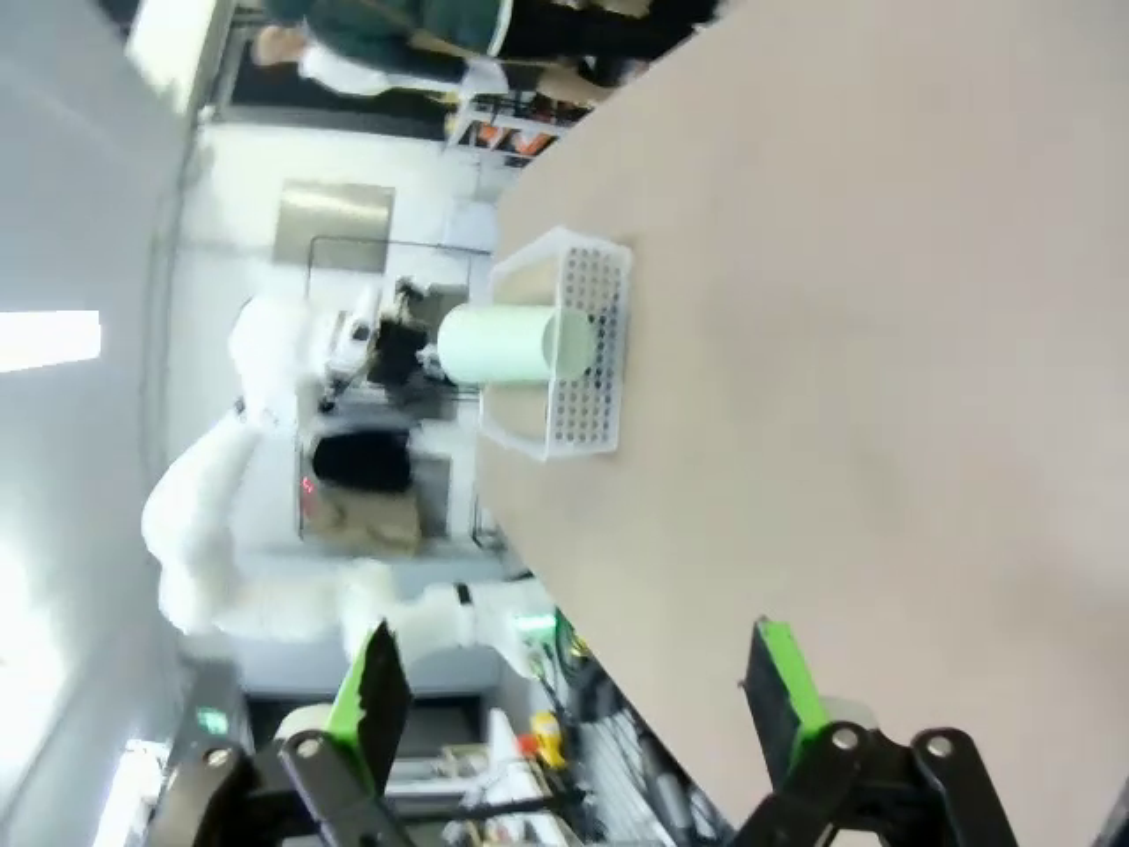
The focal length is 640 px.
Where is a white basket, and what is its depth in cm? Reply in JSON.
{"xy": [593, 265], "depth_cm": 56.3}
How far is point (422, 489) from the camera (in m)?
4.28
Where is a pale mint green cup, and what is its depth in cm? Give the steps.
Position in the image: (487, 344)
Edges: (516, 306), (516, 382)
Size in pixels = 382 - 306 = 76 px
Real size: about 7.1 cm
Distance from the camera = focal length * real size / size in pixels = 640 * 7.1 / 76 = 59.8 cm
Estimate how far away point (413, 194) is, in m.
3.91
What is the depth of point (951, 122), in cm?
24.1
